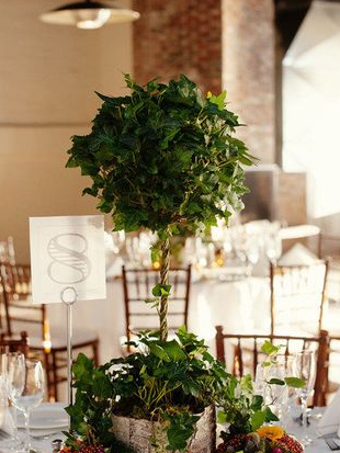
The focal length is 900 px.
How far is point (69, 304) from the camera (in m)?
2.326
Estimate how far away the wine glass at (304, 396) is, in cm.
252.9
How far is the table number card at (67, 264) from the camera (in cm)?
233.2
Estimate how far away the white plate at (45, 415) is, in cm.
279.6
